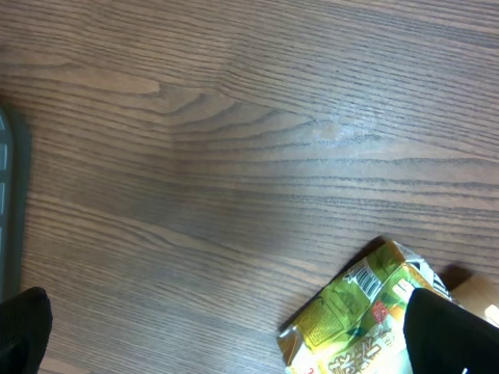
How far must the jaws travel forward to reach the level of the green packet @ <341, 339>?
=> 11.0cm
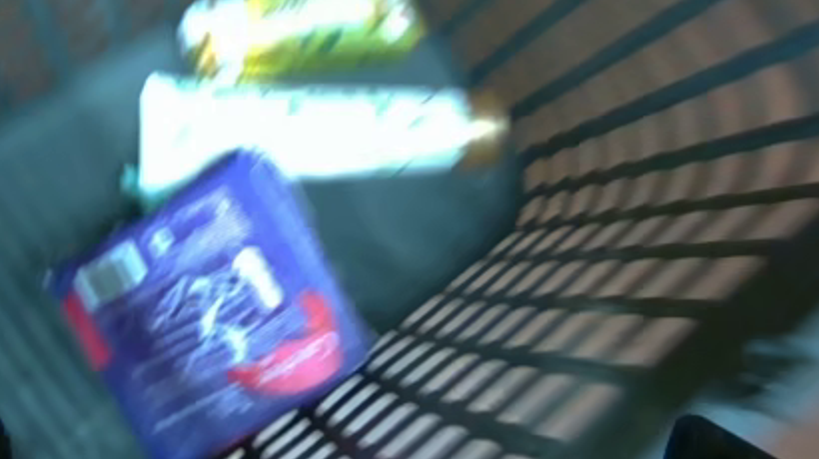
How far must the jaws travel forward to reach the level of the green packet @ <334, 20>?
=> 32.4cm
